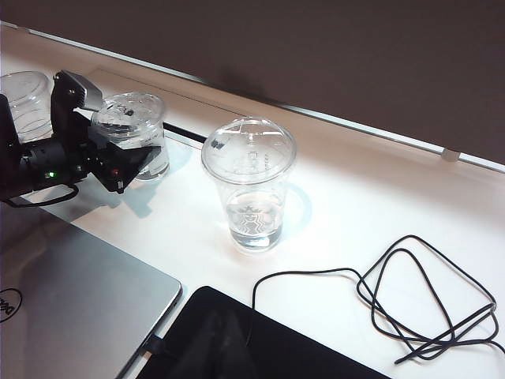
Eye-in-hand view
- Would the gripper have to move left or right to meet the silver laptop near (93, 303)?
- Hmm, left.
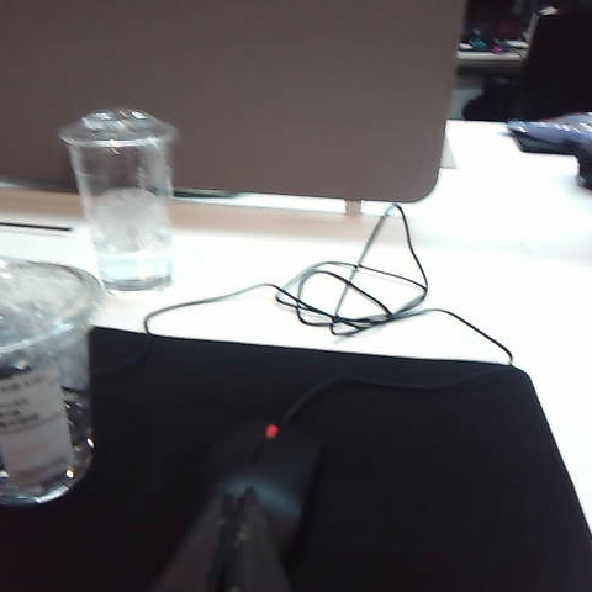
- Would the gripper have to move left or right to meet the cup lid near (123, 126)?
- Hmm, left.
